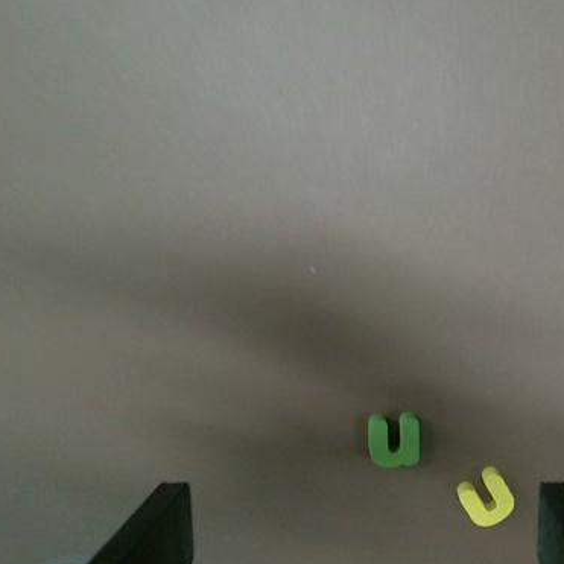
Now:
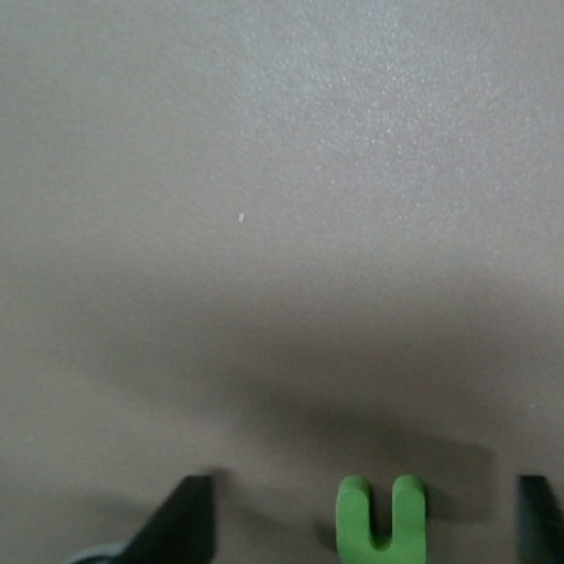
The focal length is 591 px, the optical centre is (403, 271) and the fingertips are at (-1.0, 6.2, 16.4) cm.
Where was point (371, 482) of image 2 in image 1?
[387, 416]
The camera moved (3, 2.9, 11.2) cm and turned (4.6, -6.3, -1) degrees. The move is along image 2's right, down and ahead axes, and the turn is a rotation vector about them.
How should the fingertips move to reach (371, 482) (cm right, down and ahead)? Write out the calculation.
In image 1: (387, 416)
Lens distortion: small
With the camera's turn undone = (387, 416) rotated by (-4.6, 6.3, 1) degrees = (449, 468)
Parallax in x = 449 - 371 = 78 px
Pixels from centre = 449 - 403 = 46 px
Depth = (focal length * move right - pixels from centre * move ahead) / parallax = (591 * 3 - 46 * 11.2) / 78 = (1773 - 515.2) / 78 = 1257.8 / 78 = 16.1 cm
Right of the camera = (x - centre x) * depth / focal length = (371 - 403) * 16.1 / 591 = -0.9 cm
Down from the camera = (y - centre y) * depth / focal length = (482 - 271) * 16.1 / 591 = 5.7 cm
From the fingertips = (right, down, depth) - fingertips = (-0.9, 5.7, 16.1) - (-1.0, 6.2, 16.4) = (0.1, -0.5, -0.3) cm
If I closed now, would that point be between the fingertips? yes
